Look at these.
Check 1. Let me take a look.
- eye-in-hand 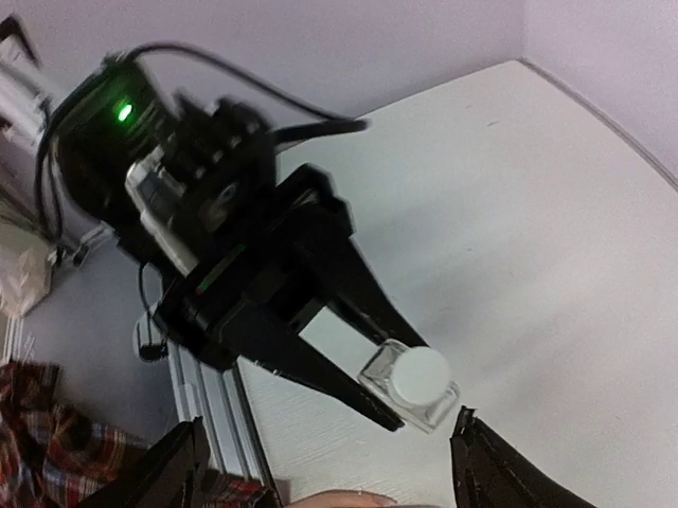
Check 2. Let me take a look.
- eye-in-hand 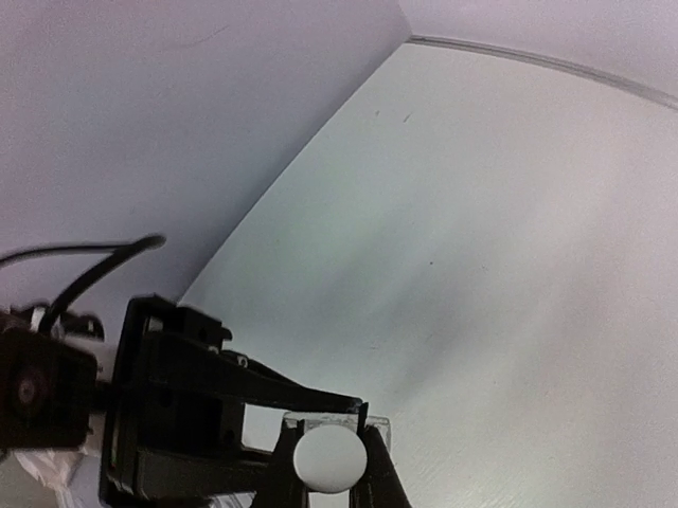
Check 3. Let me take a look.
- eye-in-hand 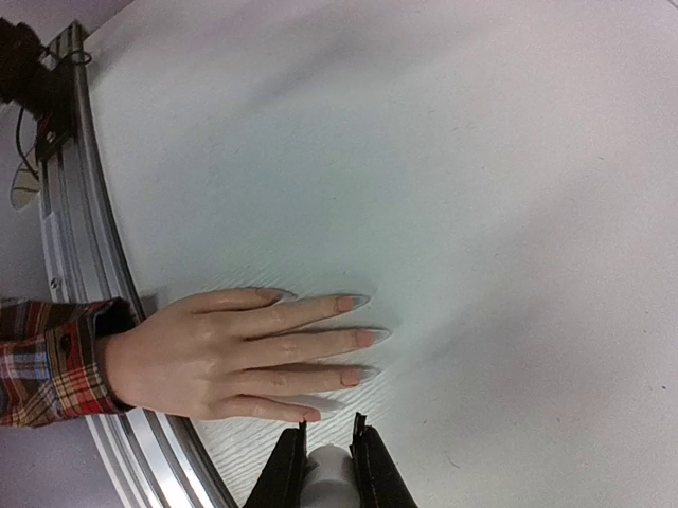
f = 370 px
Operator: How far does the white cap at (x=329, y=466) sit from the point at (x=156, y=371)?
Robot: Approximately 17.0 cm.
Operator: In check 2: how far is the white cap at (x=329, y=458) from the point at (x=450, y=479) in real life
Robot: Approximately 30.8 cm.
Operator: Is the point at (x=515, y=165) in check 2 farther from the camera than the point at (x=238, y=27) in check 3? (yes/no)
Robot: Yes.
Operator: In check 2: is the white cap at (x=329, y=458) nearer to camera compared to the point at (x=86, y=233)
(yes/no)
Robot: Yes.
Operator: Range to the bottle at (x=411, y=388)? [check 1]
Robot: Approximately 12.3 cm.
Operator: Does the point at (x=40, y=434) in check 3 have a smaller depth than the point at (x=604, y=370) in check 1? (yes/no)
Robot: Yes.
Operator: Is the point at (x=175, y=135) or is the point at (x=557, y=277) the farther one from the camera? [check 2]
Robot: The point at (x=175, y=135).
